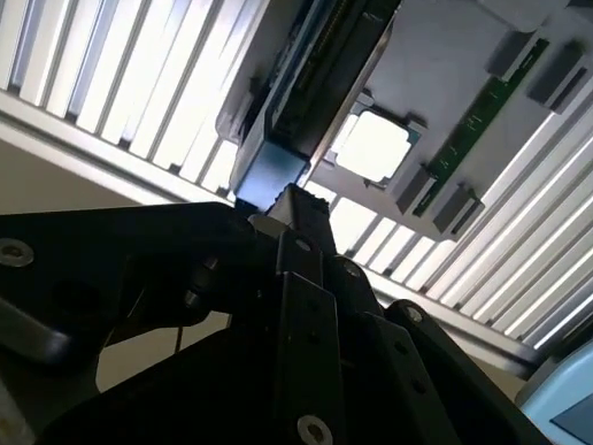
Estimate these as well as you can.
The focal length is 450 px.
<question>I need to know: is the disk seen at (318, 68) nearer the camera than the spot at pixel (414, 360) is?</question>
<answer>no</answer>
<question>I need to know: is the spot at pixel (27, 73) nearer the camera than the spot at pixel (347, 47) is?</question>
<answer>no</answer>
<question>I need the actual distance from the spot at pixel (182, 37) to the disk seen at (318, 68), not the on-screen one. (in inches)</question>
<answer>6.8 in</answer>
<question>The spot at pixel (477, 50) is how far from the camera? (in inches)</question>
<answer>12.0 in</answer>
<question>If I drew a straight line from the spot at pixel (27, 73) to the spot at pixel (108, 133), how long would it be? (in inches)</question>
<answer>2.5 in</answer>
<question>How far off is the spot at pixel (182, 37) from whoever took this picture? (in inches)</question>
<answer>11.8 in</answer>
<question>Camera-to-spot at pixel (108, 133) range? (in inches)</question>
<answer>12.9 in</answer>
<question>Range to the spot at pixel (160, 50)? (in inches)</question>
<answer>11.9 in</answer>
